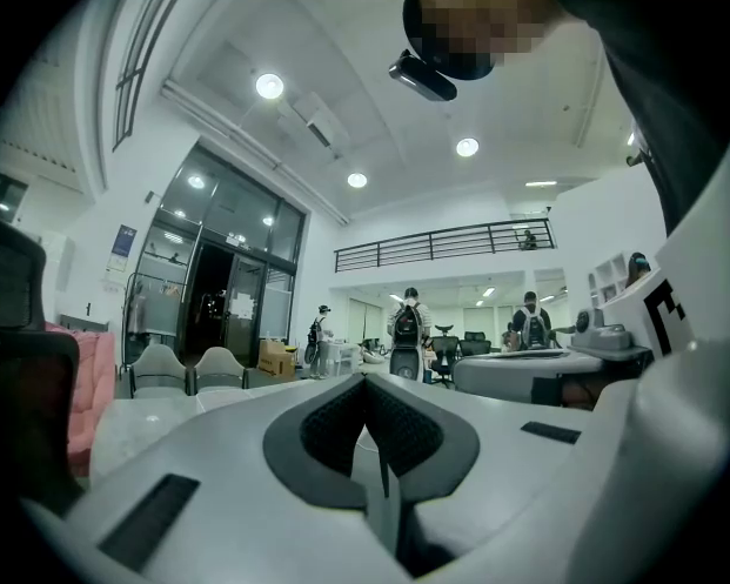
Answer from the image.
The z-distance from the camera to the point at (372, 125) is 125.9in.
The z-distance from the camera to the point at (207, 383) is 80.2in.
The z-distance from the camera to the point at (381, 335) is 332.5in.
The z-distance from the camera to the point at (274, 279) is 163.0in.
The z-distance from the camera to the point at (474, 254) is 149.0in.
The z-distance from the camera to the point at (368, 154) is 157.4in.
